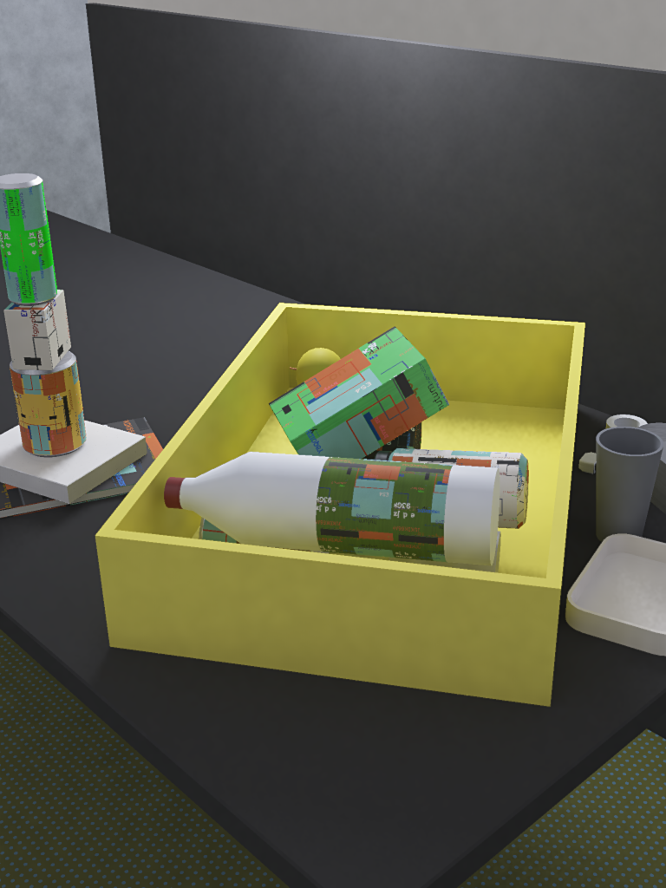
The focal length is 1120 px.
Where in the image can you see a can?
[26, 240]

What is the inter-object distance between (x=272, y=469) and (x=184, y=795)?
95.3cm

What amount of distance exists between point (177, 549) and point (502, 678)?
0.298 metres

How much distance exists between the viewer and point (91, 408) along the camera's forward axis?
58.80 inches

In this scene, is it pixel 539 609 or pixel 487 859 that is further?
pixel 539 609

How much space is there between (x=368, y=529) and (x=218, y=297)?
96.6cm

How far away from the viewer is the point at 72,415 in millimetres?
1282

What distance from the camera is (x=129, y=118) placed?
2.461 meters

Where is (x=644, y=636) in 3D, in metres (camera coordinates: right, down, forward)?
(0.280, 0.173, 1.005)

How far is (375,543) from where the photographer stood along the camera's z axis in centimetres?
99.6

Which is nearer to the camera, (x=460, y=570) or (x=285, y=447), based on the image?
(x=460, y=570)

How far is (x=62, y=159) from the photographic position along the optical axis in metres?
3.542

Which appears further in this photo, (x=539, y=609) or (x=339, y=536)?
(x=339, y=536)

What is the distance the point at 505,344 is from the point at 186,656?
636 millimetres

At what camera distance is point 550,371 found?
56.61 inches

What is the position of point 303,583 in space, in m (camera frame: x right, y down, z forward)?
(-0.025, 0.118, 0.948)

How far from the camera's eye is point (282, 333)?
4.837 feet

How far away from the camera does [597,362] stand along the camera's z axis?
1729mm
